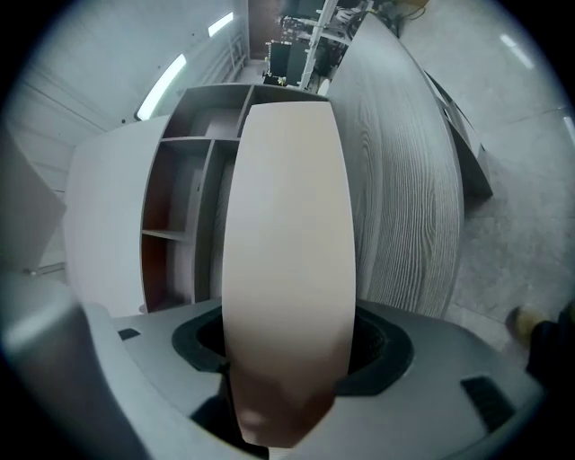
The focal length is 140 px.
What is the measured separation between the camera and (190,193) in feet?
1.46

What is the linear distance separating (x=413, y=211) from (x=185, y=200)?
621mm

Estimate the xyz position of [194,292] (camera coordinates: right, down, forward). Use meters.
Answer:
(-0.279, 0.185, 0.340)

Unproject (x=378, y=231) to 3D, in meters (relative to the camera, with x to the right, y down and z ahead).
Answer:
(0.113, 0.001, 0.150)

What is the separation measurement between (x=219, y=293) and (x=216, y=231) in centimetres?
23.7

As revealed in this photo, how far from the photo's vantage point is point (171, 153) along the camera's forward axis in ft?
1.20

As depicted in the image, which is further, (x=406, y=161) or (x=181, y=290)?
(x=181, y=290)

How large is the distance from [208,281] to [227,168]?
16.61 inches

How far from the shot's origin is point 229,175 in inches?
17.70

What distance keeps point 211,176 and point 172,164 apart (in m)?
0.22

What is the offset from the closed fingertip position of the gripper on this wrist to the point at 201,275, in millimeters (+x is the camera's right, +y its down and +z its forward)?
(-270, 91, 278)

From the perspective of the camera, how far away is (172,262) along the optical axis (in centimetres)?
44.0

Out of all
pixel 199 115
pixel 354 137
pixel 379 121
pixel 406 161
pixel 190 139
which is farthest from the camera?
pixel 199 115

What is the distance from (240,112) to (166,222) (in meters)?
0.54

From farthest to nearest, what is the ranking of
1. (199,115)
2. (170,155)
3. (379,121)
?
1. (199,115)
2. (170,155)
3. (379,121)

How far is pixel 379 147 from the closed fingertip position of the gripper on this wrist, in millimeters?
216

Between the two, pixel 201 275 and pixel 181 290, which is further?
pixel 181 290

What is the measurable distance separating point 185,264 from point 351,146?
639 millimetres

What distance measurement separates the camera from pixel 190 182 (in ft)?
1.45

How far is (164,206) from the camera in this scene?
0.40 metres

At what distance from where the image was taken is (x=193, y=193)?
446mm

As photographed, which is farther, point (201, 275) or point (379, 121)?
point (201, 275)

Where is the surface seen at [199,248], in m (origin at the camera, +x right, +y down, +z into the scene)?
(-0.261, 0.052, 0.357)

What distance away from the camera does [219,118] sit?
1.442 ft

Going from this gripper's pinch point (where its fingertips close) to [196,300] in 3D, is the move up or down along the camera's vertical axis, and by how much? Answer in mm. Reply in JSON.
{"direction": "down", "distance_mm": 164}

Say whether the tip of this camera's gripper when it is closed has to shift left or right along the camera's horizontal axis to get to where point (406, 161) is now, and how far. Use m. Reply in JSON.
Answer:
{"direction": "right", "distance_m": 0.132}

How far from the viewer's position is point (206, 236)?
1.300ft
